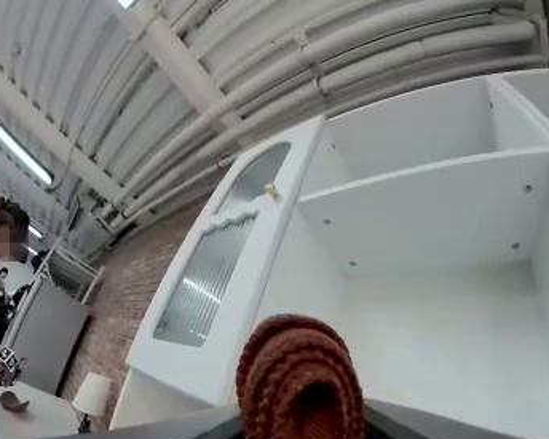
Is the shelf at pixel (436,337) nearer than 10 cm to the camera or not?
No.
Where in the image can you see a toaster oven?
This image doesn't seem to have a toaster oven in it.
Work out how far the spot at (323,72) is from the camera's viewpoint.
It's about 115.4 cm away.
